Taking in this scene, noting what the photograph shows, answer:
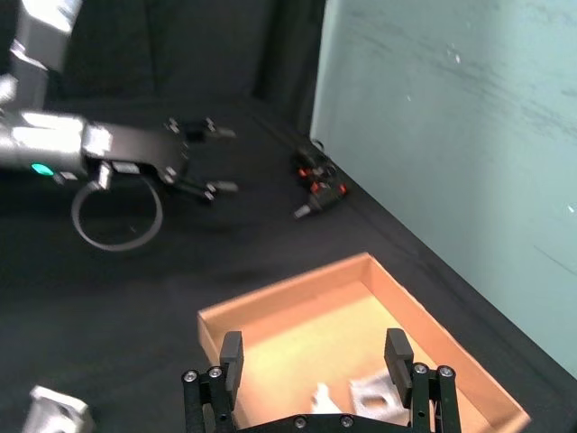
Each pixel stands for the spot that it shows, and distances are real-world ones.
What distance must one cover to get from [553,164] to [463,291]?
1.036ft

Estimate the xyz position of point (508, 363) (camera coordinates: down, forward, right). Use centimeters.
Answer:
(15.3, 36.8, 23.1)

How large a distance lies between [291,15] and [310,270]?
2.304 feet

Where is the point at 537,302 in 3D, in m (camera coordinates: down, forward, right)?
(0.156, 0.643, 0.457)

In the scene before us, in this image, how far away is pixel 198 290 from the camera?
0.376 m

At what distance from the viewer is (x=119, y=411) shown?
10.73 inches

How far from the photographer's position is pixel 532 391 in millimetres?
346

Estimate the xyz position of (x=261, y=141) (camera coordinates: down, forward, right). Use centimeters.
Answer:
(-14.2, 66.5, -5.0)

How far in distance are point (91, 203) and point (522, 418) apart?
50.4cm

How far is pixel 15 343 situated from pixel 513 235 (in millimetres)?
749

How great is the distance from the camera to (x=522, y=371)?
363mm

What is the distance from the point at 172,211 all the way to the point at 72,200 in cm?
12.6

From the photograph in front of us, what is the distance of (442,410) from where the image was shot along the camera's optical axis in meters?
0.121

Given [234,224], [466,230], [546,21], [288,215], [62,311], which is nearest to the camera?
[62,311]

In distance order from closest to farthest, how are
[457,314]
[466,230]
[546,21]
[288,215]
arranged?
1. [457,314]
2. [288,215]
3. [546,21]
4. [466,230]

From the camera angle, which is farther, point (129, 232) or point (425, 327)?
point (129, 232)

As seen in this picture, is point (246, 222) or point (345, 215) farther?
point (345, 215)

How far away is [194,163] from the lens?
57.0 cm

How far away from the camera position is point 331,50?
994 millimetres

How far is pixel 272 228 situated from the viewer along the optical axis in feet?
1.561

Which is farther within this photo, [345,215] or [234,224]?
[345,215]

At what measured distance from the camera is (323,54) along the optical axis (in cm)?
99.0

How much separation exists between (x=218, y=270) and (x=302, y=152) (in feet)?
0.806
